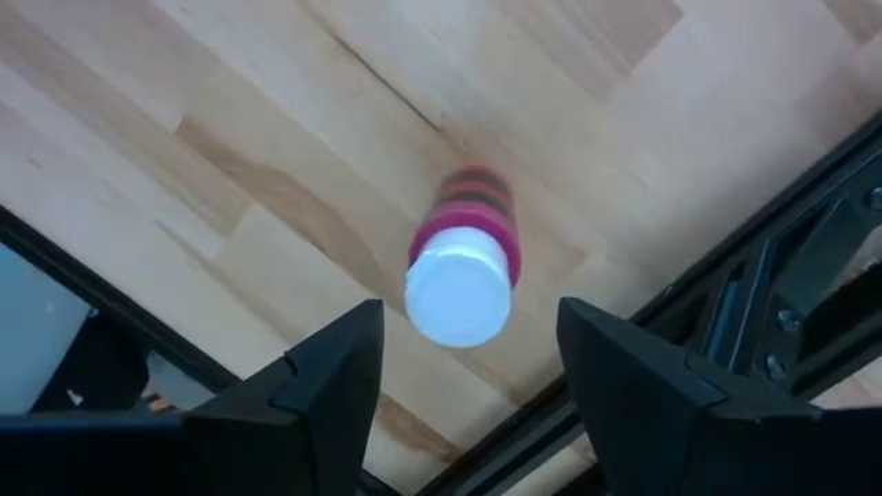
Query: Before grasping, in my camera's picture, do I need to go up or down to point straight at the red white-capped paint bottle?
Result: It has to go up to point at the red white-capped paint bottle.
